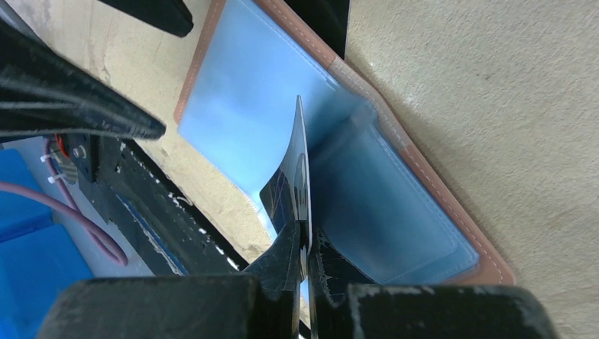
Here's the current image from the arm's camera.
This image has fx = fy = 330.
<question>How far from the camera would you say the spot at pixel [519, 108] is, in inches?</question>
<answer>3.9 inches</answer>
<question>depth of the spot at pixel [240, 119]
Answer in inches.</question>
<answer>6.4 inches</answer>
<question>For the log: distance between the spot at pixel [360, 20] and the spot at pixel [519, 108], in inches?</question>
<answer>2.5 inches</answer>
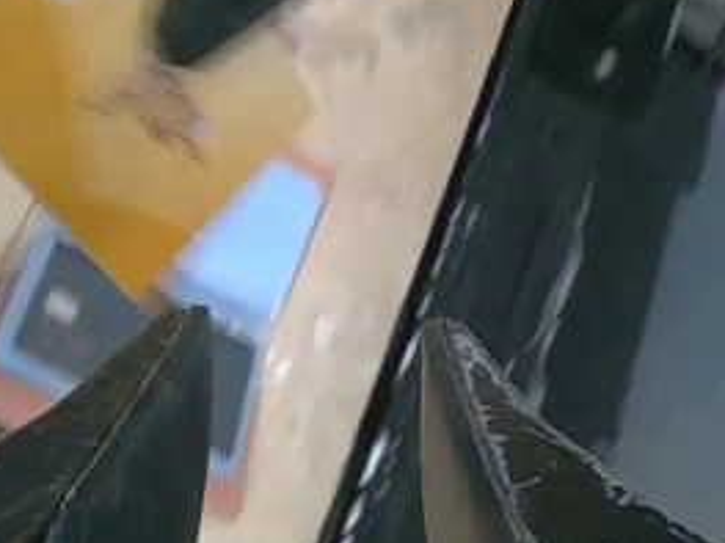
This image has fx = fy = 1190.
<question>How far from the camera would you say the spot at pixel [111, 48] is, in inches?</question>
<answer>7.6 inches</answer>
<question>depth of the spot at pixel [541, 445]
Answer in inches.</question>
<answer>3.9 inches</answer>
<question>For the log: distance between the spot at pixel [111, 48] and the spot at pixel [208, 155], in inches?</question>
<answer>1.3 inches</answer>
